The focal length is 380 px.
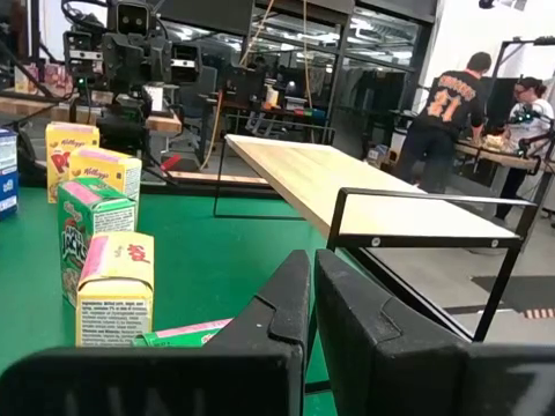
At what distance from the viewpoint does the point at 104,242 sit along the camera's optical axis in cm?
24.6

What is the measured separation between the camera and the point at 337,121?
505.4 centimetres

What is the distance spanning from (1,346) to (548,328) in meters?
2.684

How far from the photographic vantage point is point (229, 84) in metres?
4.486

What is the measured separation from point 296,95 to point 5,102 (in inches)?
145.43

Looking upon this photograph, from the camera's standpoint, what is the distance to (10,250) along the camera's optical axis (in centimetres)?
45.2

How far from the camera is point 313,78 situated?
4.824m

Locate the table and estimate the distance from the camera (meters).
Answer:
(500, 157), 2.908 meters

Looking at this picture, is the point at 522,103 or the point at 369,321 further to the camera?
the point at 522,103

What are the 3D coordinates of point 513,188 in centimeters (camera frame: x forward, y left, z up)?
(309.7, -196.0, 15.8)

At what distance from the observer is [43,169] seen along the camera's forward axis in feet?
2.205

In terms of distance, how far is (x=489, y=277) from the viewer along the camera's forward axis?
2767 millimetres

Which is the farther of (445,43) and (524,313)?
(445,43)

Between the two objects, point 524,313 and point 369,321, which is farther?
point 524,313

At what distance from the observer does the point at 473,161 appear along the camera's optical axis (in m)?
3.209

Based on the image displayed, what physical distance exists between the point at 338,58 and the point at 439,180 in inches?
89.87

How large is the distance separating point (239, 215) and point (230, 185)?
0.459ft

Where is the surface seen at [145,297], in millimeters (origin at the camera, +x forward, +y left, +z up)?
(209, 72, -49)
